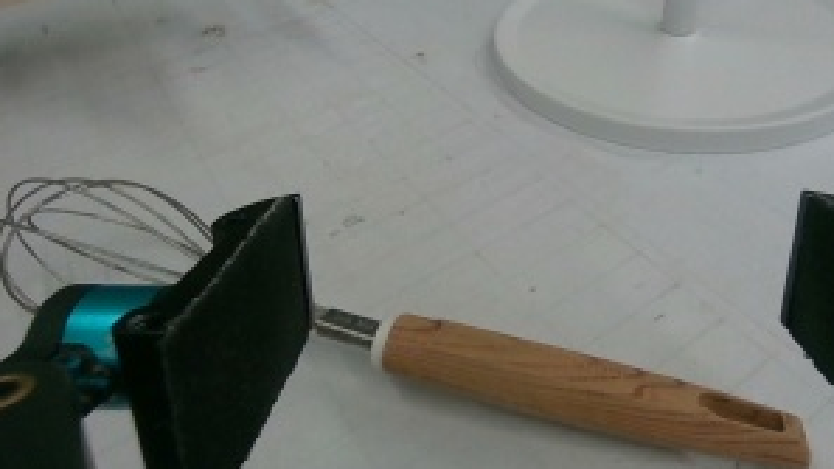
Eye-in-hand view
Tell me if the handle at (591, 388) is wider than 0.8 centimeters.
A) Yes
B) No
A)
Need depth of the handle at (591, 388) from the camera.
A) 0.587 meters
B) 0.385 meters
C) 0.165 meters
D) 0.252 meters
C)
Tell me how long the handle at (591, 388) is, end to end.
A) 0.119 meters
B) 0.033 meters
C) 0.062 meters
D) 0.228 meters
A)
